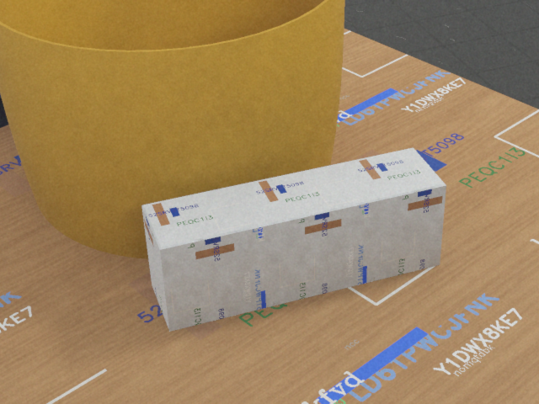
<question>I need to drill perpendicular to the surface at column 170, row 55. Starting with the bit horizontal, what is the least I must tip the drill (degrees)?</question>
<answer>1</answer>
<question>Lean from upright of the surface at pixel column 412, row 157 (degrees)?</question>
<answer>90</answer>
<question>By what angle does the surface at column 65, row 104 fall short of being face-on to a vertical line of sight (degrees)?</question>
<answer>89</answer>
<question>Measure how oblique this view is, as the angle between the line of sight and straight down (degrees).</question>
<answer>55</answer>
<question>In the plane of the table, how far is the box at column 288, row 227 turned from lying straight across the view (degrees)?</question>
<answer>19</answer>
